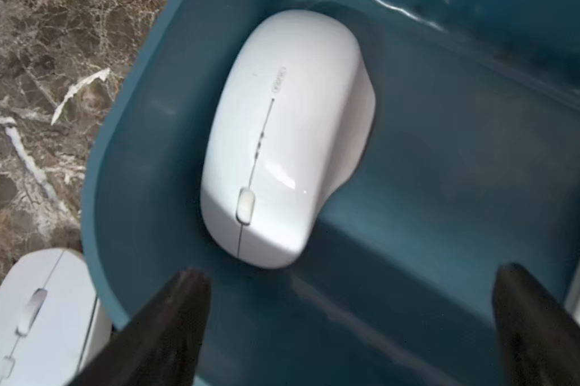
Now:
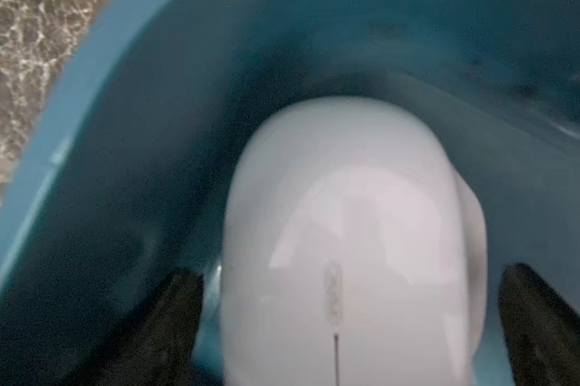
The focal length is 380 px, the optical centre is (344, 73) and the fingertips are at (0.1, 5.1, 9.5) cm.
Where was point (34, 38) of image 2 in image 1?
out of view
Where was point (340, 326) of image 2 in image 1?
[277, 95]
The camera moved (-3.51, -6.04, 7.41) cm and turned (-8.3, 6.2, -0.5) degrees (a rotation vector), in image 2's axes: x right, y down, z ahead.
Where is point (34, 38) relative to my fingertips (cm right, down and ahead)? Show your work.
Same point in image 1: out of view, so can't triangulate
Depth by eye ≈ 12.3 cm
Right of the camera = (x - centre x) * depth / focal length = (34 - 344) * 12.3 / 380 = -10.0 cm
Down from the camera = (y - centre y) * depth / focal length = (38 - 73) * 12.3 / 380 = -1.1 cm
Offset = (right, down, depth) - fingertips = (-10.0, -1.1, 12.3) - (0.1, 5.1, 9.5) = (-10.1, -6.2, 2.8) cm
Is that point where the fingertips would close? no
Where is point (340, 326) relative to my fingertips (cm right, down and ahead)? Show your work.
Same point in image 1: (277, 95)
Lens distortion: small
With the camera's turn undone = (277, 95) rotated by (8.3, -6.2, 0.5) degrees = (233, 39)
Shift in y = 39 - 326 = -287 px
Pixels from centre = 39 - 73 = -34 px
Depth = (focal length * move down - pixels from centre * move ahead) / shift = (380 * (-6.04) - (-34) * 7.41) / (-287) = (-2295.2 - (-251.94)) / (-287) = -2043.26 / (-287) = 7.1 cm
Right of the camera ≈ -0.1 cm
Down from the camera ≈ 4.4 cm
Offset = (right, down, depth) - fingertips = (-0.1, 4.4, 7.1) - (0.1, 5.1, 9.5) = (-0.2, -0.7, -2.4) cm
Is that point where the fingertips would close? maybe
